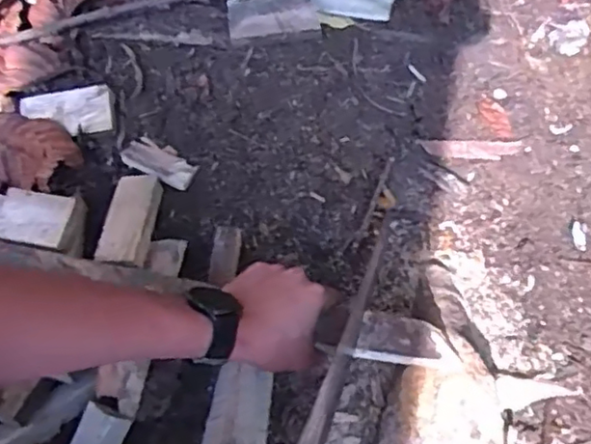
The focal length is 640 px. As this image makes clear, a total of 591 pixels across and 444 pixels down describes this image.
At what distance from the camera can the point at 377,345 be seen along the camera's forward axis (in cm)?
54.8

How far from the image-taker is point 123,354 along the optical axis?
466 mm

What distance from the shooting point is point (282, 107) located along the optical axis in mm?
736

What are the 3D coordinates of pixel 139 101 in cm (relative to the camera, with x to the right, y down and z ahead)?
(-17.9, -13.8, 76.1)

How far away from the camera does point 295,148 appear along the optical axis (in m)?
0.716

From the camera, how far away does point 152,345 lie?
0.474m

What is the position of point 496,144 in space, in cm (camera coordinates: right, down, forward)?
(22.4, -8.7, 70.1)

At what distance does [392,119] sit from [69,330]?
1.416 feet

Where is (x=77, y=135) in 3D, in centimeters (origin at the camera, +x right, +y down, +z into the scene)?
(-23.6, -9.4, 72.5)

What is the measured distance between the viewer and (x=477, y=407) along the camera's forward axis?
53.1 centimetres

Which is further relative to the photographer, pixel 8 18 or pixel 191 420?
pixel 8 18

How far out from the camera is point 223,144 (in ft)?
2.383

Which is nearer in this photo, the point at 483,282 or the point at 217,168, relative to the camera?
the point at 483,282

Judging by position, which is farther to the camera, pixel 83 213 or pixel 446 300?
pixel 83 213

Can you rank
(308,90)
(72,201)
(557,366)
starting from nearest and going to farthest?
(557,366)
(72,201)
(308,90)

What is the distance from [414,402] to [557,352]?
0.547 feet

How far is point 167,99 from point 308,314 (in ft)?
1.132

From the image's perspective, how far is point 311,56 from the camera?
75.0 cm

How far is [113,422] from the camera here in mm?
572

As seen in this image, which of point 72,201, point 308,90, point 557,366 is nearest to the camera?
point 557,366

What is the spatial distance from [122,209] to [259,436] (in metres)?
0.268

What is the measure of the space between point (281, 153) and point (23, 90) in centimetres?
30.2

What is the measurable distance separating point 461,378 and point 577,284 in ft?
0.631
